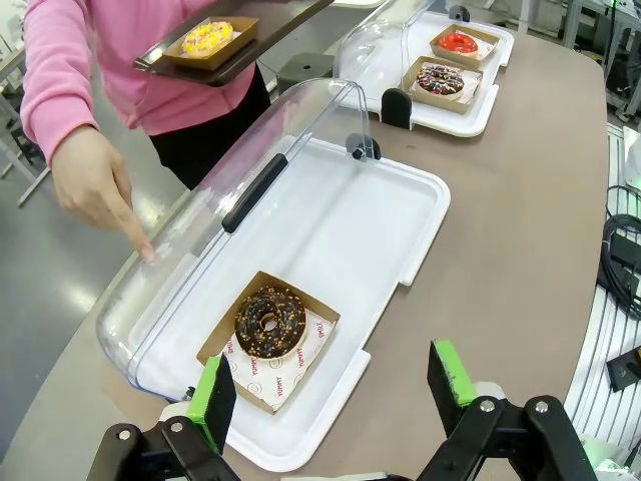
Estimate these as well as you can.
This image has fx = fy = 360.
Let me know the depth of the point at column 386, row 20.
Its depth is about 19.6 inches.
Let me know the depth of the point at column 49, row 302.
Its depth is about 67.7 inches.
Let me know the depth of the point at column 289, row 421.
Its depth is about 15.4 inches.
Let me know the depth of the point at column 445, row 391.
Its depth is about 4.4 inches.
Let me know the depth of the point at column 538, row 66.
Its depth is about 26.3 inches.
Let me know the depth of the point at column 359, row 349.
Its depth is about 16.2 inches.
